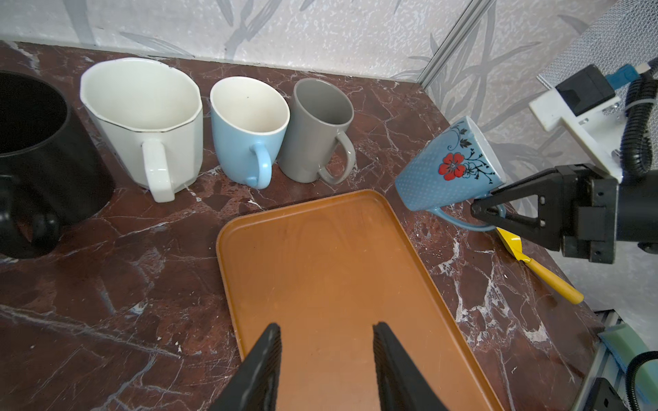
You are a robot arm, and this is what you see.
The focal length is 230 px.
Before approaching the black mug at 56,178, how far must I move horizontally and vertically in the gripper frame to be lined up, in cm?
left 21.5 cm and up 2.3 cm
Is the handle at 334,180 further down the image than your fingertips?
no
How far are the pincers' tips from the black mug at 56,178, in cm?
about 24.5 cm
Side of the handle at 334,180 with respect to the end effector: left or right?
right
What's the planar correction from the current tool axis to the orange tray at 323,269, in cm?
left 0.3 cm and down 11.6 cm
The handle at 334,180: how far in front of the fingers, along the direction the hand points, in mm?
about 247 mm
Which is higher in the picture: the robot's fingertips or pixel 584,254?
pixel 584,254
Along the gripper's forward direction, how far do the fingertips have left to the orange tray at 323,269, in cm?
about 17.1 cm
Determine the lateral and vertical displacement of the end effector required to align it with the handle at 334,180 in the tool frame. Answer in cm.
right 1.4 cm and down 3.1 cm
